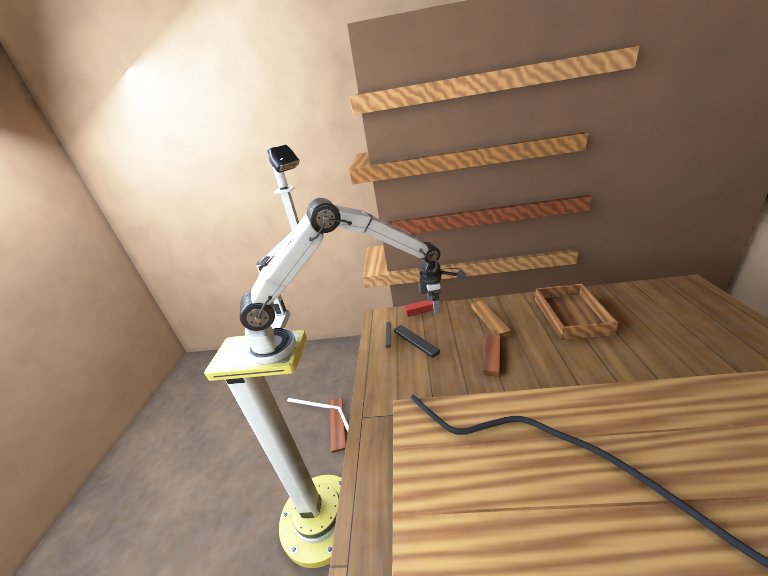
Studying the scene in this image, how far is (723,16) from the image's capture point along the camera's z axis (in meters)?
1.23

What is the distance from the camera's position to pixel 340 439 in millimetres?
1842

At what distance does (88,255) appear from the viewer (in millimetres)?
2033

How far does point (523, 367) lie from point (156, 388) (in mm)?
2531

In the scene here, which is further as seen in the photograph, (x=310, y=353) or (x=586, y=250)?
(x=310, y=353)

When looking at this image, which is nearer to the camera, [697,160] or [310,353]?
[697,160]

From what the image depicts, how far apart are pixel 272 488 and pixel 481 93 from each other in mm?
2054

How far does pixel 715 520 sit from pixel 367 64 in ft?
5.46

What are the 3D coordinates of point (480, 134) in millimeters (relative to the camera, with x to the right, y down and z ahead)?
(418, -665, 1452)

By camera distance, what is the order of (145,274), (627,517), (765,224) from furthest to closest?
1. (145,274)
2. (765,224)
3. (627,517)

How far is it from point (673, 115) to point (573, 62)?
1.679 ft

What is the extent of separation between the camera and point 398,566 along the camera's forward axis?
0.67 metres

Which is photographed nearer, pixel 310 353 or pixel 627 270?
pixel 627 270

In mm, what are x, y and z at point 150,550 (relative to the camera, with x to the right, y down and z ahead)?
(-1061, 1192, 1523)

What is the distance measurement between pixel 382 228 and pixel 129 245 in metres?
2.21

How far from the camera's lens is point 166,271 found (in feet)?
7.80

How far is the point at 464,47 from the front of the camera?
4.249 ft

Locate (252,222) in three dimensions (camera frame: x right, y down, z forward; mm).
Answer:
(-850, -423, 2168)

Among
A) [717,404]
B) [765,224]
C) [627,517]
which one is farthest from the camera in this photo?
[765,224]

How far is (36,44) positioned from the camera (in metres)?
1.70

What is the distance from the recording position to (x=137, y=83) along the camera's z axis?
1779 millimetres

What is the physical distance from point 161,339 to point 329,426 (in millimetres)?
1533

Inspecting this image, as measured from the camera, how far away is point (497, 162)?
148.2cm
